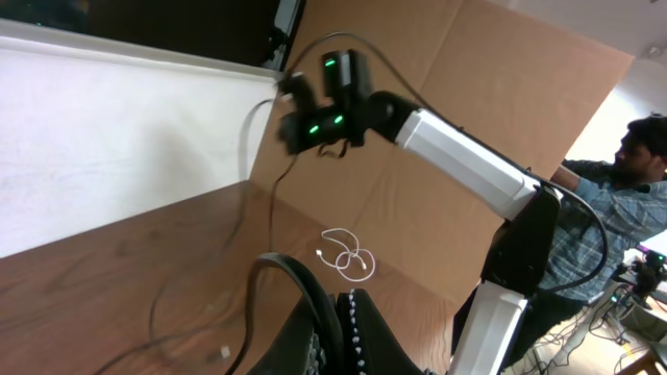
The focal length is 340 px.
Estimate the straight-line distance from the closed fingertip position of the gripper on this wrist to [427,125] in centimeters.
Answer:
38.0

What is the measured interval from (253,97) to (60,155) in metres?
0.528

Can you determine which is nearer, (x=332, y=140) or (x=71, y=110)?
(x=332, y=140)

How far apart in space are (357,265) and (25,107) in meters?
0.821

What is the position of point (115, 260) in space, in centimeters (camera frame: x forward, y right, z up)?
(66.5, -43.8, -14.3)

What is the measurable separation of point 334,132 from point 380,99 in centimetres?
8.8

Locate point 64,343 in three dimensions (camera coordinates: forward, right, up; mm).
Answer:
(494, -402, -228)

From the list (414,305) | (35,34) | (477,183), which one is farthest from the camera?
(414,305)

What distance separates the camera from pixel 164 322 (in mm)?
592

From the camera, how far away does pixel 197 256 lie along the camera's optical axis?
773mm

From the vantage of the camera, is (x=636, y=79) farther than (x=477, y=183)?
Yes

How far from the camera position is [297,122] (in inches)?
21.37

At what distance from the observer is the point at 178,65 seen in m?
0.697

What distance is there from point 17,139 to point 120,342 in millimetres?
348

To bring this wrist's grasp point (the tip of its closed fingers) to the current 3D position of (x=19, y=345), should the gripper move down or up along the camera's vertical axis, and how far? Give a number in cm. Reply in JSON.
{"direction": "down", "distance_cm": 18.5}

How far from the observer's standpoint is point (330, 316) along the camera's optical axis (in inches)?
3.07

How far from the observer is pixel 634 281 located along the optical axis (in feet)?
6.122

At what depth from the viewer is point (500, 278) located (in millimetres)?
417

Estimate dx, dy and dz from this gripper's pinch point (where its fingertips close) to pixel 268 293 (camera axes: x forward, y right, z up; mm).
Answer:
(667, -152, -202)

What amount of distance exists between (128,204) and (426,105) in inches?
31.23

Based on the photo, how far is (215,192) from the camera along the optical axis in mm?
1063

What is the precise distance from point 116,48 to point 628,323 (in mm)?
4106

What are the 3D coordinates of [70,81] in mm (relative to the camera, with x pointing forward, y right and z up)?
(530, -421, 169)

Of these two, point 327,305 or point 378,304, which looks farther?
point 378,304

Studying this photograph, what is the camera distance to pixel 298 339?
0.216ft

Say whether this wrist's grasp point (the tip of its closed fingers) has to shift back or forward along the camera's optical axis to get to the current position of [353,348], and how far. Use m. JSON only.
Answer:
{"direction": "back", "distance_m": 0.026}

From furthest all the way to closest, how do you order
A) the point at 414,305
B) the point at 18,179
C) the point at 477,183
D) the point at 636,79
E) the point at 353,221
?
1. the point at 636,79
2. the point at 353,221
3. the point at 414,305
4. the point at 18,179
5. the point at 477,183
